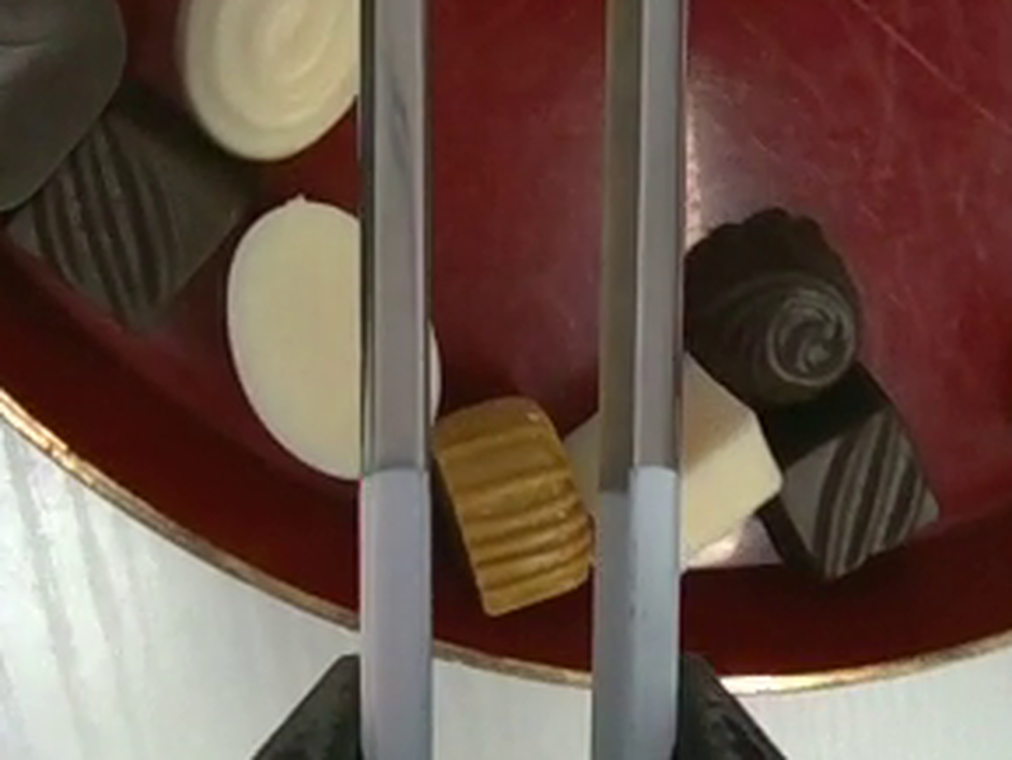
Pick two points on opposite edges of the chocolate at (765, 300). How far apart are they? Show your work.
Actual span ~ 2.9 cm
Edges: (739, 221), (799, 400)
Apparent span = sqrt((799 - 739)**2 + (400 - 221)**2) = 189 px
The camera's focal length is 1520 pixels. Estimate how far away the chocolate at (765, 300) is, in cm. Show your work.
Distance from the camera = focal length * actual span / apparent span = 1520 * 2.9 / 189 = 23.3 cm
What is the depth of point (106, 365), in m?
0.213
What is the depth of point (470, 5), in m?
0.213
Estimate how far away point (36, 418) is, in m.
0.196
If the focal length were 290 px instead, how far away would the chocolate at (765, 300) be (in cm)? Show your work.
Distance from the camera = focal length * actual span / apparent span = 290 * 2.9 / 189 = 4.4 cm
